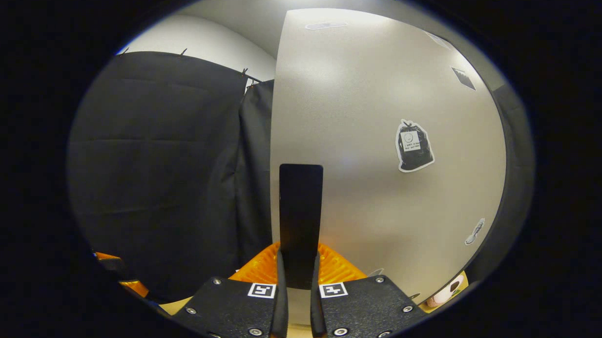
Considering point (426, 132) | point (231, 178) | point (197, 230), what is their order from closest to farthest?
1. point (426, 132)
2. point (197, 230)
3. point (231, 178)

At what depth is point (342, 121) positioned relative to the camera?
159mm

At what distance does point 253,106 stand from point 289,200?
1042 mm

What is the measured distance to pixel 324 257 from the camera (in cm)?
11.0

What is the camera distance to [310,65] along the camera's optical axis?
164 mm

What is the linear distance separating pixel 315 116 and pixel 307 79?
0.062 m

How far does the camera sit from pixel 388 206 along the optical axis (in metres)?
0.148

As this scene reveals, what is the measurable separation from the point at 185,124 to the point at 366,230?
0.935m

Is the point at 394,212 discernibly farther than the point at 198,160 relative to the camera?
No

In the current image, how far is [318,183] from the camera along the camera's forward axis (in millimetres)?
116

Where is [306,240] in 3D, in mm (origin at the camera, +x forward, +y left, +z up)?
(118, -5, -68)

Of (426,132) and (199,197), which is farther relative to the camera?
(199,197)

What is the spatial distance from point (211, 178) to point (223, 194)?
138mm

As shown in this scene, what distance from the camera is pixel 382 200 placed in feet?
0.491

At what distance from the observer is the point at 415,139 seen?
0.138 meters

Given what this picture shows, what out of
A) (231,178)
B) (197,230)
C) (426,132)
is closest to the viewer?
(426,132)

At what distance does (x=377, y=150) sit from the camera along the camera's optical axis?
0.150 m

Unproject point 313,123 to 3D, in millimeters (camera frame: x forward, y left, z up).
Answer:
(166, -14, 57)

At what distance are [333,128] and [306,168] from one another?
0.240 ft

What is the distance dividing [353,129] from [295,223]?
121 mm

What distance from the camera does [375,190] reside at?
0.152 metres

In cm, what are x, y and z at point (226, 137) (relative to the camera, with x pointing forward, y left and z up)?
(89.4, 47.4, 23.2)

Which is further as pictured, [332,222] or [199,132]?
[199,132]
